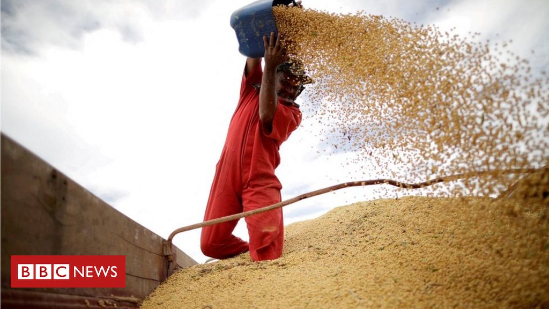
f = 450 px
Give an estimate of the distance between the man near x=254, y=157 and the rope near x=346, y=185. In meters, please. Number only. 0.82
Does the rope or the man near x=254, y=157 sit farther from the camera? man
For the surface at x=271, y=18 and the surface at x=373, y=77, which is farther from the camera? surface at x=271, y=18
